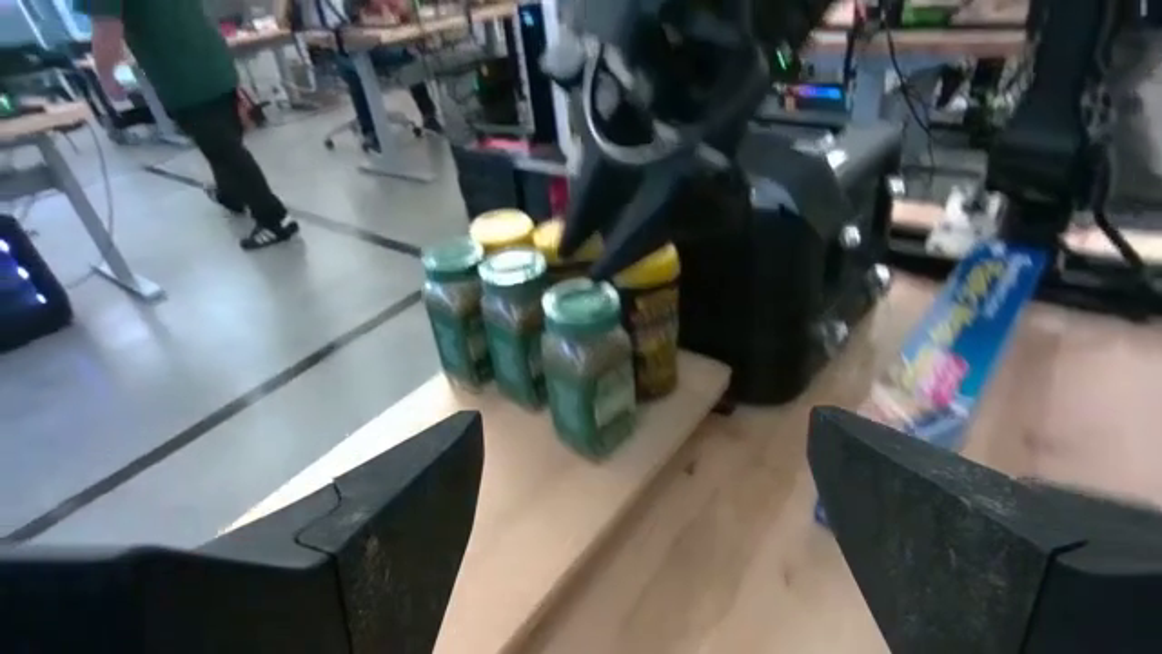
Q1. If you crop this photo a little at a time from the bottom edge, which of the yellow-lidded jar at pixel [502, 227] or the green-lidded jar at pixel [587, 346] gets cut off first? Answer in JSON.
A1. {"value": "the green-lidded jar"}

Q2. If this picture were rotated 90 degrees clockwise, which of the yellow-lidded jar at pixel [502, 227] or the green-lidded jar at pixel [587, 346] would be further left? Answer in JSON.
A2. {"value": "the green-lidded jar"}

